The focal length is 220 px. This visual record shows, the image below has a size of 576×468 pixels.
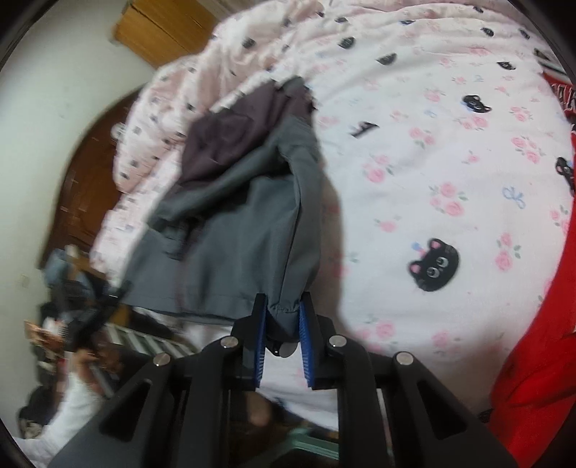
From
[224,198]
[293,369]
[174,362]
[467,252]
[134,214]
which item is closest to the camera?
[174,362]

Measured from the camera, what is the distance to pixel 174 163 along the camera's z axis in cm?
64.2

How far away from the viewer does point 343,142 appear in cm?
19.6

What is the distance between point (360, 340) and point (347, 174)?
0.13 meters

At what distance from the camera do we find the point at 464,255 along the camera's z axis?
0.320 ft

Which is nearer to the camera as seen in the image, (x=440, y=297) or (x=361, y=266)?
(x=440, y=297)

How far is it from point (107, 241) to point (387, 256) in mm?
933

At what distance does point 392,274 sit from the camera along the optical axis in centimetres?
12.3

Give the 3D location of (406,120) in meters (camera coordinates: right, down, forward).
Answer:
(0.116, -0.114, 0.160)

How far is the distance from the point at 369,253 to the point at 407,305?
43 mm

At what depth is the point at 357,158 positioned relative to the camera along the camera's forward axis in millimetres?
173

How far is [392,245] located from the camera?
13.0cm

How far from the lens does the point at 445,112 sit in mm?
137

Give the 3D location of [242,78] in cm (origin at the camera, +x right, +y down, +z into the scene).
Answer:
(-10.6, -44.1, 47.0)

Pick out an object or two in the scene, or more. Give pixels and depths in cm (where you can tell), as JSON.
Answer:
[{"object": "wooden headboard", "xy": [83, 187]}, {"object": "jacket", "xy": [244, 230], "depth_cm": 18.8}]

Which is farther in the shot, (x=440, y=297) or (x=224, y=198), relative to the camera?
(x=224, y=198)

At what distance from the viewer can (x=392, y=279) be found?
0.12m

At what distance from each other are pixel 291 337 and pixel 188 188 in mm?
227
